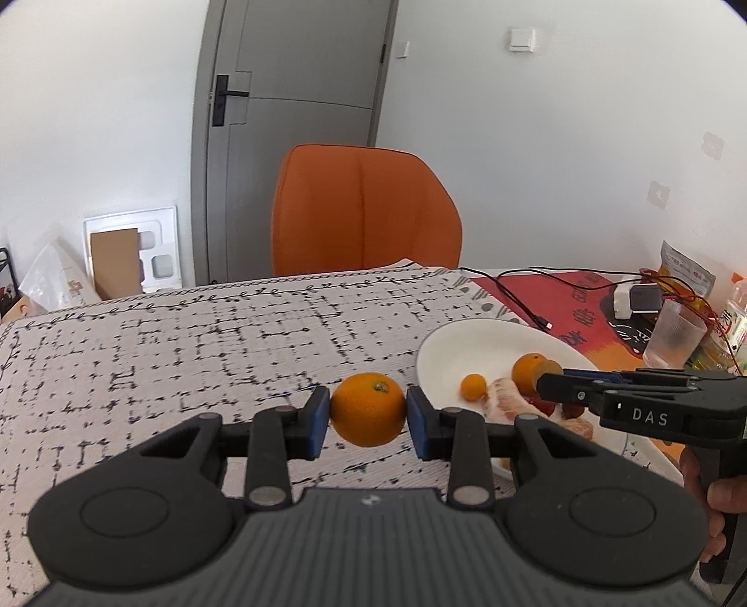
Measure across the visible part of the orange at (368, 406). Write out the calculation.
Physical size ≈ 3.2 cm
Opposite edges: (368, 373), (368, 447)
Size in pixels = 447 - 373 = 74 px
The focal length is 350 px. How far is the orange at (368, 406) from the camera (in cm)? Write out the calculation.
Distance = focal length · physical size / size in pixels = 350 · 3.2 / 74 = 15.1 cm
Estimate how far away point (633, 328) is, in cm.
51.1
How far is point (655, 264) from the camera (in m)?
0.61
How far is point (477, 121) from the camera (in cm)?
103.8
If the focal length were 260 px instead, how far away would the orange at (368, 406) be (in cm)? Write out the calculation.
Distance = focal length · physical size / size in pixels = 260 · 3.2 / 74 = 11.2 cm
